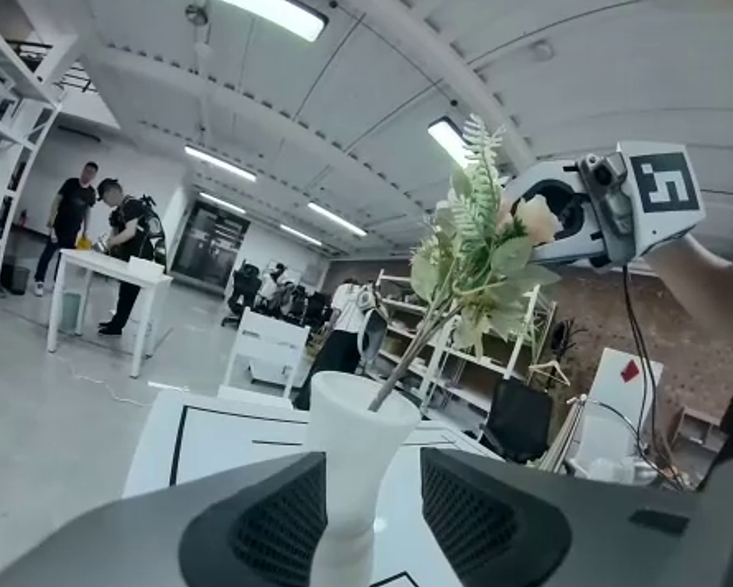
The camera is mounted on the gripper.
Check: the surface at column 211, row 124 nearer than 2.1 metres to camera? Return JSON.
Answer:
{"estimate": false}
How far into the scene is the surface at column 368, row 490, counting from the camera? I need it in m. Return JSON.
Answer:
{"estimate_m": 0.10}
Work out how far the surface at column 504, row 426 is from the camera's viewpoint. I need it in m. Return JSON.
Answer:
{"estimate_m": 1.34}
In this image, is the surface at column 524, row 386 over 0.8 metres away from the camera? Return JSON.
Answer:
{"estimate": true}
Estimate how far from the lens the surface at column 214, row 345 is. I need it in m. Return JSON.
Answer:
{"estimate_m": 2.85}
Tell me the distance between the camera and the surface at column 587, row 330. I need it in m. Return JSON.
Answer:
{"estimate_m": 2.15}
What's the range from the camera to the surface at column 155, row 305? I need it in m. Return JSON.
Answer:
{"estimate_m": 1.72}
